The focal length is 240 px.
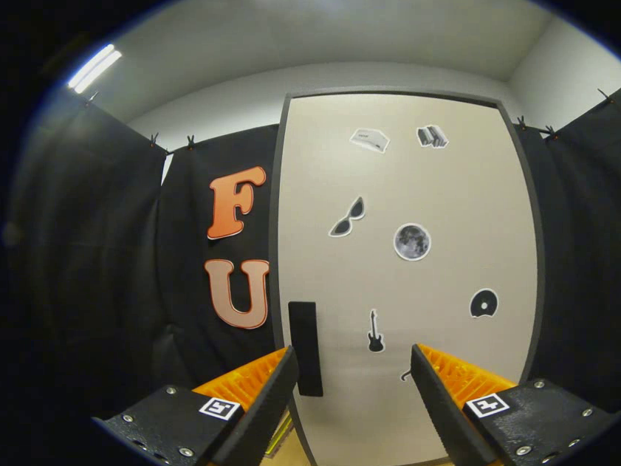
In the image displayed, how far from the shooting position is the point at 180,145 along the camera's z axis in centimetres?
137.3

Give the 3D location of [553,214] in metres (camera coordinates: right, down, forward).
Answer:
(1.024, -0.123, 0.644)

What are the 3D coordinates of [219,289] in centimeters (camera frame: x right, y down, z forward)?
(-39.3, 26.4, 95.2)

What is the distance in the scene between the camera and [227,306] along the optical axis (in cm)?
94.0

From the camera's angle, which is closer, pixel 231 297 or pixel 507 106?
pixel 231 297

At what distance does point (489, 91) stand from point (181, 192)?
2.331 metres

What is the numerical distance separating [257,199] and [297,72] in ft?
4.058

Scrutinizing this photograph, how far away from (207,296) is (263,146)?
80.6 centimetres

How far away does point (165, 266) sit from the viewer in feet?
3.302

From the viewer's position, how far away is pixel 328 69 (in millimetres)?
1374

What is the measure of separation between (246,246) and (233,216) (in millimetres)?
156

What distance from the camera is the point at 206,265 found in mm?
976

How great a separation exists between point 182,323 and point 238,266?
0.450 metres

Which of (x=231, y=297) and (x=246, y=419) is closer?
(x=246, y=419)

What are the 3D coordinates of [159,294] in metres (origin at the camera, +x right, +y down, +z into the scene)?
(-0.753, 0.312, 0.975)

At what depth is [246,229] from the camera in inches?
39.17

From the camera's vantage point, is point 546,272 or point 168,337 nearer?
point 546,272

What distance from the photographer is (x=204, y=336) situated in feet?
3.063

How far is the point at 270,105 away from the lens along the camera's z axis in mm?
1337

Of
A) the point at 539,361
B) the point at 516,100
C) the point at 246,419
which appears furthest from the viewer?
the point at 516,100

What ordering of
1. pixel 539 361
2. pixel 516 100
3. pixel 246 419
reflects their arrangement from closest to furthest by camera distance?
pixel 246 419 → pixel 539 361 → pixel 516 100

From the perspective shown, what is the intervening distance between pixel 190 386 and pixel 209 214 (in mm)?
996

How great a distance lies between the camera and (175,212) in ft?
3.480
